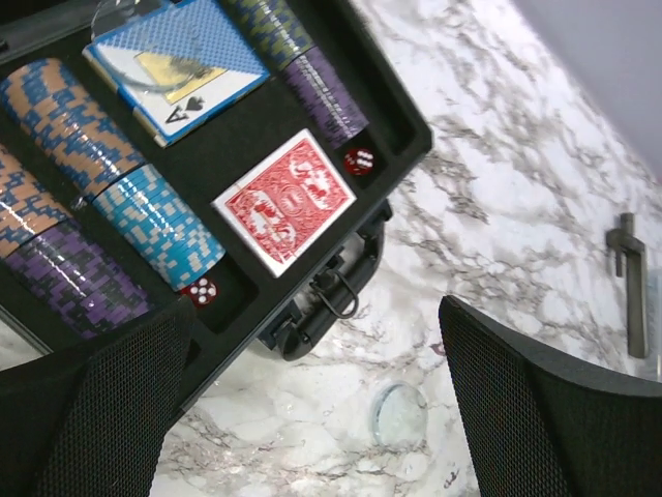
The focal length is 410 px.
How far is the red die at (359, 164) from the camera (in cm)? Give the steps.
Physical size ≈ 2.2 cm
Edges: (359, 148), (359, 175)
Size in the image = 175 - 148 = 27 px
Distance = focal length · physical size / size in the image = 410 · 2.2 / 27 = 33.4 cm
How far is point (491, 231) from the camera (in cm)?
49.4
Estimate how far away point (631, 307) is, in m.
0.667
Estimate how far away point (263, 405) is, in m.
0.318
